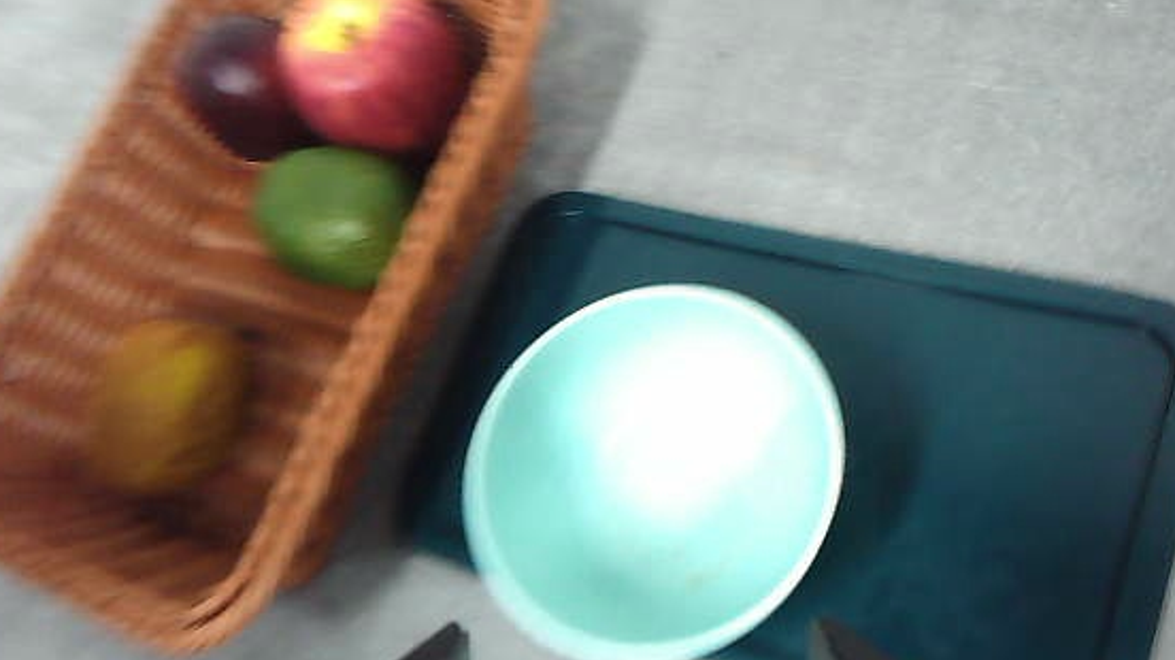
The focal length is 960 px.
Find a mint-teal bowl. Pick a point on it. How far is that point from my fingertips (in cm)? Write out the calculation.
Where the fingertips would meet: at (642, 653), depth ≈ 12.3 cm
Mint-teal bowl: at (654, 473), depth ≈ 35.1 cm
Forward = object depth − fingertip depth = 35.1 − 12.3 = 22.8 cm
Right of the fingertips ≈ 0.6 cm
Down from the fingertips ≈ -1.1 cm
Straight-line distance = √(forward² + right² + down²) = √(22.8² + 0.6² + (-1.1)²) = 22.8 cm
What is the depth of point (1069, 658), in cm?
29.8
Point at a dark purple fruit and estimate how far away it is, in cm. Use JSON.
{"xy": [237, 88], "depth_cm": 39.0}
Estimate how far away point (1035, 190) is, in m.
0.354
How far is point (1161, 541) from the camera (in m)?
0.300
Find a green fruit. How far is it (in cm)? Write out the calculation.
Pixel: (331, 213)
Opposite edges: (313, 282), (346, 150)
Span in the image = √((346 − 313)² + (282 − 150)²) = 136 px
Actual span ≈ 5.4 cm
Depth = focal length × actual span ÷ span in the image = 960 × 5.4 ÷ 136 = 38.1 cm
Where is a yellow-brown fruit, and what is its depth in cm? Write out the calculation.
Pixel: (167, 405)
Opposite edges: (148, 494), (181, 321)
Span in the image = √((181 − 148)² + (494 − 321)²) = 176 px
Actual span ≈ 7.0 cm
Depth = focal length × actual span ÷ span in the image = 960 × 7.0 ÷ 176 = 38.2 cm
